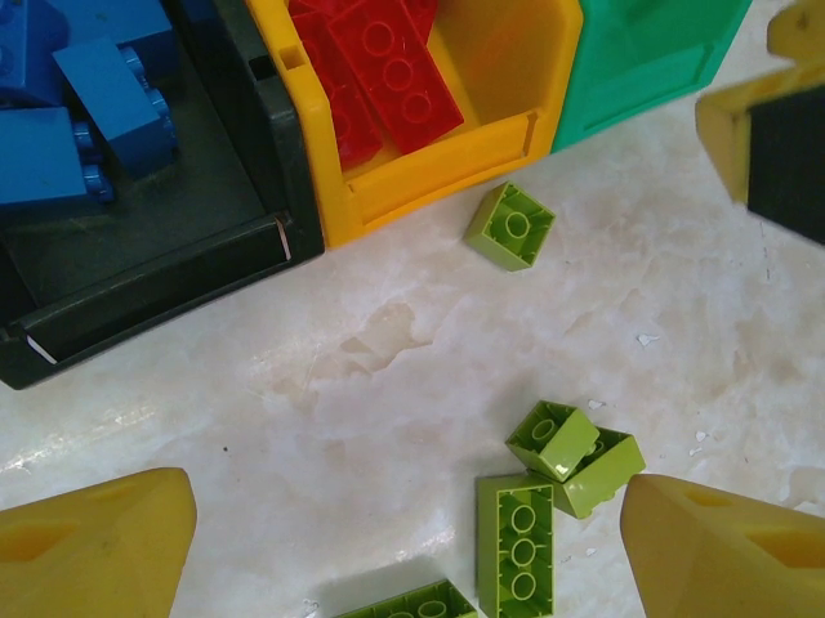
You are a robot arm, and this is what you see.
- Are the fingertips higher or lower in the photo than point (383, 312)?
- lower
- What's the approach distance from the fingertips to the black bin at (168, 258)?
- 9.9cm
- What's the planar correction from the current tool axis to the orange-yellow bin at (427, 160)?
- 0.8cm right, 3.7cm up
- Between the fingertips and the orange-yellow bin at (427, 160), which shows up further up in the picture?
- the orange-yellow bin at (427, 160)
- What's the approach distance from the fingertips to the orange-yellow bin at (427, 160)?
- 14.8cm
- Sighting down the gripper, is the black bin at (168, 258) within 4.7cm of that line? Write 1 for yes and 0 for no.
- 0
